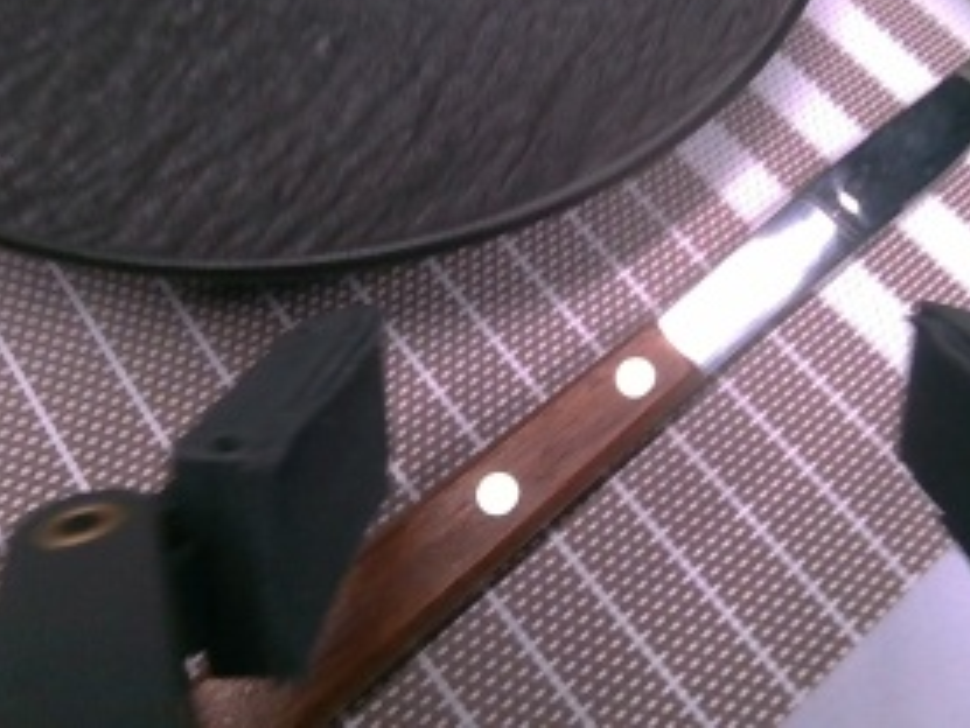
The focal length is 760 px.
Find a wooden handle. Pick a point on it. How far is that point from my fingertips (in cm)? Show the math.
Where the fingertips would meet: at (633, 358), depth ≈ 11.4 cm
Wooden handle: at (435, 554), depth ≈ 11.2 cm
Forward = object depth − fingertip depth = 11.2 − 11.4 = -0.2 cm
Right of the fingertips ≈ -2.9 cm
Down from the fingertips ≈ 2.9 cm
Straight-line distance = √(forward² + right² + down²) = √((-0.2)² + (-2.9)² + 2.9²) = 4.1 cm
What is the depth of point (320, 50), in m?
0.136
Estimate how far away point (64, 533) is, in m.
0.060
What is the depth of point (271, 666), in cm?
6.6
